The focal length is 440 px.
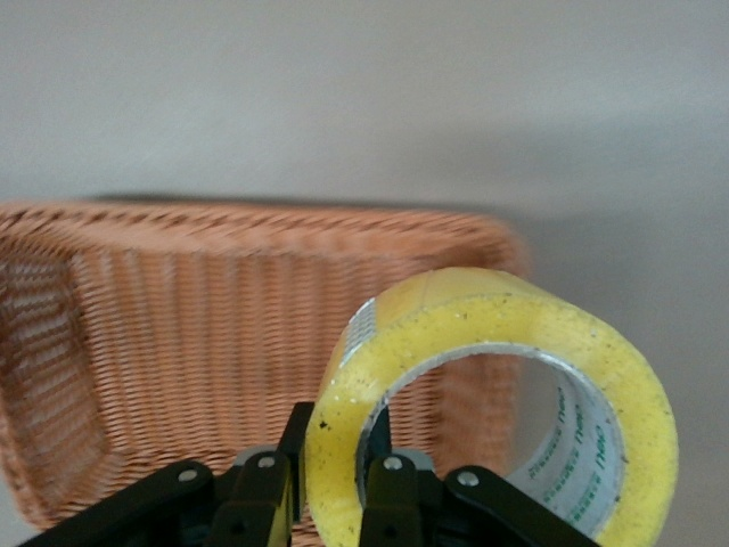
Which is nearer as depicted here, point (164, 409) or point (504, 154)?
point (504, 154)

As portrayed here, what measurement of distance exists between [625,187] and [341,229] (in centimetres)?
20.5

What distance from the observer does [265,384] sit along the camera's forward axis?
35.0cm

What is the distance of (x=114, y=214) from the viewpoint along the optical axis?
255 millimetres

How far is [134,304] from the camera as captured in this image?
1.092 ft

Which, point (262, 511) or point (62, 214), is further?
point (62, 214)

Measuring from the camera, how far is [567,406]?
15.8cm

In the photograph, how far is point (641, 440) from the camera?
12.6 cm

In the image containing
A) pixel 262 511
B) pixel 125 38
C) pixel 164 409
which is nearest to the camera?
pixel 262 511

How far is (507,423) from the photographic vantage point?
0.287 m

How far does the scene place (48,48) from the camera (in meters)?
0.290

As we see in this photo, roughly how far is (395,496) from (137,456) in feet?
1.129

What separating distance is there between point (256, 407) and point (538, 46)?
1.090ft

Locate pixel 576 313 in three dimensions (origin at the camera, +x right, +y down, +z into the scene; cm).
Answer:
(5.8, 1.0, 12.2)

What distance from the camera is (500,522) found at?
0.095 metres

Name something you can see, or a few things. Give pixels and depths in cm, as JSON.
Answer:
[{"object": "brown basket", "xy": [172, 296], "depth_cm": 33.1}]

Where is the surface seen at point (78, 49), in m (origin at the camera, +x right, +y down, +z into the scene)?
(-0.192, -0.151, 0.289)

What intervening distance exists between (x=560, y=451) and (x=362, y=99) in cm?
23.9
